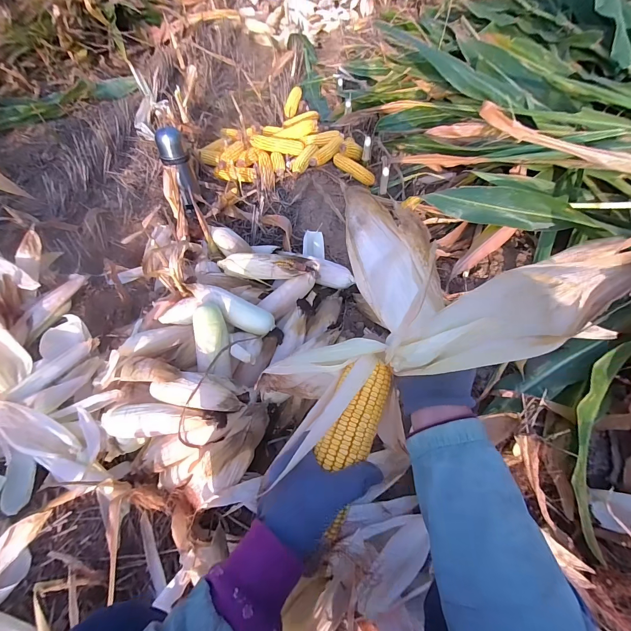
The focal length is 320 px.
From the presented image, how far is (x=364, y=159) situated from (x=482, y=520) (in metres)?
1.345

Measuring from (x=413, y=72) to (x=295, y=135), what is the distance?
684 millimetres

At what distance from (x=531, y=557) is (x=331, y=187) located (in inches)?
48.64

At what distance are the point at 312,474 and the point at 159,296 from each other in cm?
86.2

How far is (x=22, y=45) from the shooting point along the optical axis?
1.841 metres

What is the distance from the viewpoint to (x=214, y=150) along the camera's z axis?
1380 mm

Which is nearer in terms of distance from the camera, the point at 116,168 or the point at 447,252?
the point at 447,252

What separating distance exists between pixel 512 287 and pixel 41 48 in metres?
2.904

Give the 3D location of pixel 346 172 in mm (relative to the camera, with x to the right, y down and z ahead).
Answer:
(127, -588, 1310)

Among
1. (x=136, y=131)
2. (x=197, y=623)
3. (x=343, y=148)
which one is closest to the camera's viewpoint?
(x=197, y=623)

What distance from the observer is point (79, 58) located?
6.422 feet

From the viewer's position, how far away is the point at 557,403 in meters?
0.720

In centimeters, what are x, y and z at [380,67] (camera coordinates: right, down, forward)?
(33.4, -126.5, 162.3)

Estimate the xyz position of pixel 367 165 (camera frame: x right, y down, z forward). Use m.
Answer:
(0.219, -0.631, 1.335)

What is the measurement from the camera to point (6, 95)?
1.725 m

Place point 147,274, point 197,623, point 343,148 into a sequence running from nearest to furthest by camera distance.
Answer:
point 197,623, point 147,274, point 343,148

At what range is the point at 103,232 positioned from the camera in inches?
42.76

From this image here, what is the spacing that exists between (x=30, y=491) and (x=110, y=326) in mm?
377

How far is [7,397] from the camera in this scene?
0.737 m

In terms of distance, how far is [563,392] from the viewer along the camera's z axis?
28.64 inches

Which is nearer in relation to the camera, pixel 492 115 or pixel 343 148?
pixel 492 115

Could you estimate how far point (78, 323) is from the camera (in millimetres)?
850

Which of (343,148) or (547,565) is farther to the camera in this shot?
(343,148)
